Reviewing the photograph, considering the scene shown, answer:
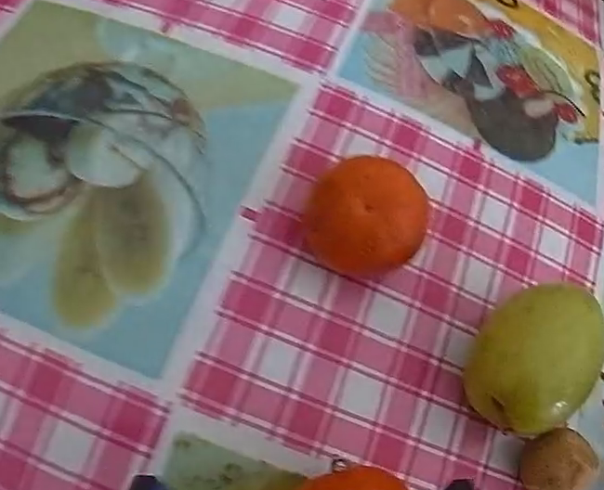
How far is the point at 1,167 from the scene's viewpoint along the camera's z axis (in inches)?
6.43

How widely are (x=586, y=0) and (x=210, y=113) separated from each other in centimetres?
24.8

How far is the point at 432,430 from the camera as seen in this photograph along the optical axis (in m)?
0.16

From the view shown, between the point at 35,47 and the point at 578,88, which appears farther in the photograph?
the point at 578,88

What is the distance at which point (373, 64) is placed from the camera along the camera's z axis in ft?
0.69

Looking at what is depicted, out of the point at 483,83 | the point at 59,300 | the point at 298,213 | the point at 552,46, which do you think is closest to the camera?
the point at 59,300

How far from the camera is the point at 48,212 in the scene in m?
0.16

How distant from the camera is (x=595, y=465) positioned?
5.78 inches

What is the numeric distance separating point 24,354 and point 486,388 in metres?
0.13

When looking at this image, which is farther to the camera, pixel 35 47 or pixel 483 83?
pixel 483 83

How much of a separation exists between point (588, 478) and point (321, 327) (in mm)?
93

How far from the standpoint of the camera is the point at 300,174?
0.18m

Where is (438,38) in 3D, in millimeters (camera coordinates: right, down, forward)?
(56, -88, 225)

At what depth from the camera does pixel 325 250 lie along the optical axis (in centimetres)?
15.8

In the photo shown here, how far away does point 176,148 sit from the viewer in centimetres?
17.8

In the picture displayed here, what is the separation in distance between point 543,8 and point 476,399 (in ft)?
0.72

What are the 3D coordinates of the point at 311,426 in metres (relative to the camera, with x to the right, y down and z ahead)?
(0.003, 0.050, 0.152)

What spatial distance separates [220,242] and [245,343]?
32mm

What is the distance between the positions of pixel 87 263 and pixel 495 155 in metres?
0.15

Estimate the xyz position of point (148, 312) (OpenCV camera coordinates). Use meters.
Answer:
(-0.043, 0.018, 0.155)

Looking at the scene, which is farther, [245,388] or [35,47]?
[35,47]

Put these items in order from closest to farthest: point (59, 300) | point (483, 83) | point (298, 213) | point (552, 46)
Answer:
point (59, 300)
point (298, 213)
point (483, 83)
point (552, 46)

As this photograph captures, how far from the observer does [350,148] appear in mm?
193
